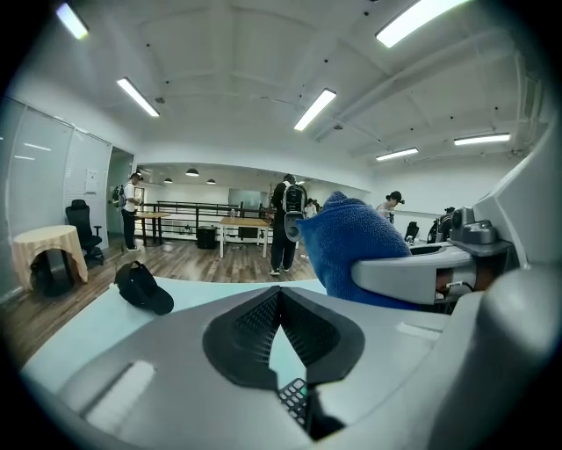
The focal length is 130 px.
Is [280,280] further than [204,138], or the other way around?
[204,138]

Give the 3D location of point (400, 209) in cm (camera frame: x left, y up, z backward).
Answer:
(-412.3, 41.6, -351.6)

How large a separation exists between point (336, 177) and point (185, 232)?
4.923 m

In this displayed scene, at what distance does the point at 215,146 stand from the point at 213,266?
2.953 m

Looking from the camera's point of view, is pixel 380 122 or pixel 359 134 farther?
pixel 359 134

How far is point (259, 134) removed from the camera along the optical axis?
10.667 ft

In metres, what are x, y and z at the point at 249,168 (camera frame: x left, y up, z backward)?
(0.760, 1.433, -3.350)

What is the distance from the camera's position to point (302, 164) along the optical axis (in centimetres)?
371.7

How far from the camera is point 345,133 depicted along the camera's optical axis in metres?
3.109

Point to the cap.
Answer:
(144, 286)

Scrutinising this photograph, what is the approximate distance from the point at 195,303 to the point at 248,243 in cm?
320.8

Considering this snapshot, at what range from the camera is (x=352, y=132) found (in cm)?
298.2

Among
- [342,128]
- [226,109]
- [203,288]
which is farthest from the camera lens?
[226,109]

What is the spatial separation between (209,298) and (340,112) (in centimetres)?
381.7

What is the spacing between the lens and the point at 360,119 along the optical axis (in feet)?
7.871

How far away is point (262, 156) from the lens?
3384 millimetres

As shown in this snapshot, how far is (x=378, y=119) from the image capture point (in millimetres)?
2157

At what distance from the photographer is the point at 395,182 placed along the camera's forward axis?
11.978 feet
